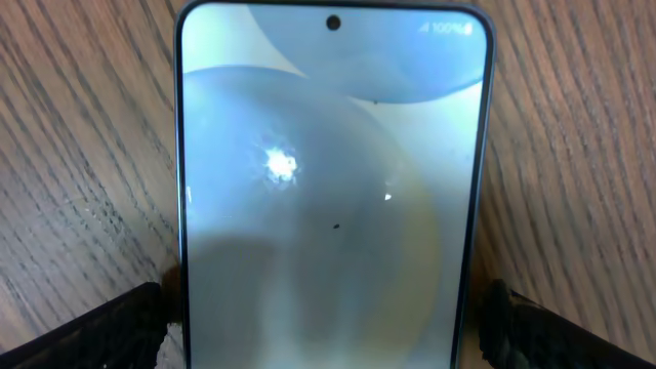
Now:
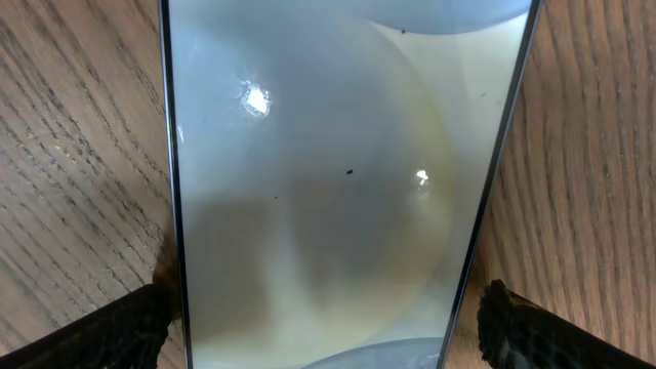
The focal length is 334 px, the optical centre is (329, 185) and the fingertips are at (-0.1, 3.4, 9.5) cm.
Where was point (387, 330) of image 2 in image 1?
out of view
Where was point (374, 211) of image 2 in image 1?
[363, 260]
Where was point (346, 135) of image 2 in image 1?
[333, 191]
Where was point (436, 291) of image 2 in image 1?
[432, 343]
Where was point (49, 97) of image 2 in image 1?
[85, 168]
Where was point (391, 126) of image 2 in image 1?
[372, 182]
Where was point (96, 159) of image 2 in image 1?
[118, 219]
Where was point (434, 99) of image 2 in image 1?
[409, 157]
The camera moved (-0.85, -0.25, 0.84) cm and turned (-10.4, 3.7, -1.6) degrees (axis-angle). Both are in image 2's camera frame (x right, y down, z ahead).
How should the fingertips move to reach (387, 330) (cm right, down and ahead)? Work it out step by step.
Same point in image 1: out of view, so can't triangulate
Depth by eye ≈ 9.4 cm
Right of the camera = (x - centre x) × depth / focal length = (387 - 329) × 9.4 / 334 = 1.6 cm
Down from the camera = (y - centre y) × depth / focal length = (330 - 185) × 9.4 / 334 = 4.1 cm
From the fingertips = (right, down, depth) - fingertips = (1.6, 4.1, 9.4) - (-0.1, 3.4, 9.5) = (1.7, 0.7, -0.1) cm
Between the fingers? yes
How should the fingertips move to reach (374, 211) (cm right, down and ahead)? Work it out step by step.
Same point in image 1: (363, 260)
Lens distortion: small
With the camera's turn undone = (363, 260) rotated by (10.4, -3.7, 1.6) degrees = (340, 199)
Disparity in x = 340 - 374 = -34 px
Pixels from centre = 340 - 329 = 11 px
Depth = (focal length × move right - pixels from centre × move ahead) / disparity = (334 × (-0.85) - 11 × 0.84) / (-34) = (-283.9 - 9.24) / (-34) = -293.14 / (-34) = 8.6 cm
Right of the camera = (x - centre x) × depth / focal length = (374 - 329) × 8.6 / 334 = 1.2 cm
Down from the camera = (y - centre y) × depth / focal length = (211 - 185) × 8.6 / 334 = 0.7 cm
From the fingertips = (right, down, depth) - fingertips = (1.2, 0.7, 8.6) - (-0.1, 3.4, 9.5) = (1.3, -2.7, -0.9) cm
Between the fingers? no
